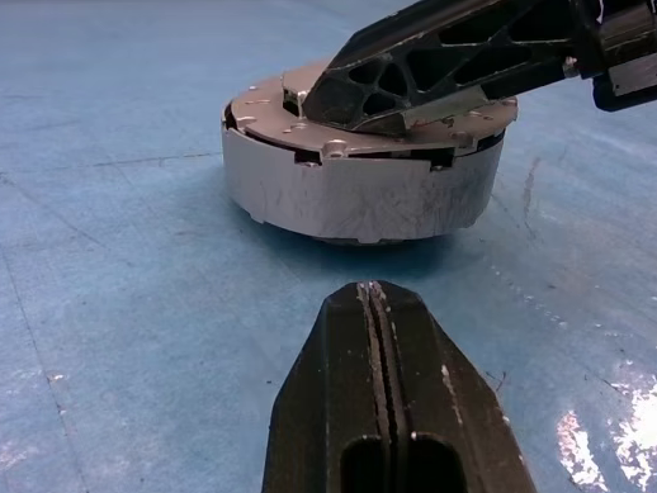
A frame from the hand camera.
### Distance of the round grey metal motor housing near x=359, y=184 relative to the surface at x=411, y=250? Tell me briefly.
~4.1 cm

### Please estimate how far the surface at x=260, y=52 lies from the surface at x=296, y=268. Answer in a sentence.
The distance is about 22.0 cm.

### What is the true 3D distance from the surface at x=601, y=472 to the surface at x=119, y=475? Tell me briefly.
About 9.9 cm.

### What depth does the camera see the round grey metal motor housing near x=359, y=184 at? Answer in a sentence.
The round grey metal motor housing near x=359, y=184 sits about 13.2 cm away.

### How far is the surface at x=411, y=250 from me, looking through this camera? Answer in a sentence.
It's about 16.4 cm away.

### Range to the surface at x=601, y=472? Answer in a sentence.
I'd estimate 10.8 cm.

